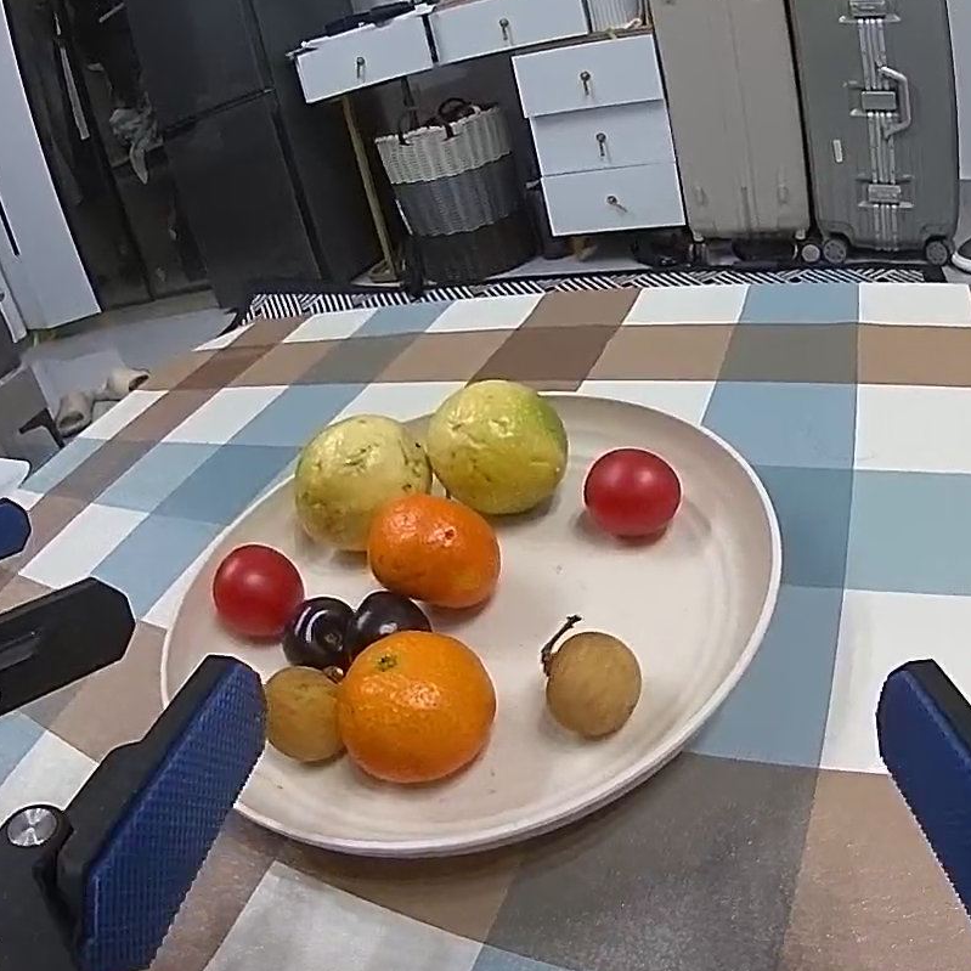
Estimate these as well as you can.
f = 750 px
Moving the orange near x=418, y=699 over to the smaller red tomato near x=634, y=496 requires a horizontal shift in the frame to the right.
In this photo, the way the orange near x=418, y=699 must go, left or right, to reach the round cream plate near x=689, y=600 is right.
Sliding the smaller red tomato near x=634, y=496 over to the orange near x=418, y=699 would move it in the image in this vertical direction: down.
The translation of the round cream plate near x=689, y=600 that puts it where the small brown round fruit near x=304, y=727 is, in camera coordinates, is 10.6 cm to the left, 2.8 cm down and 4.1 cm back.
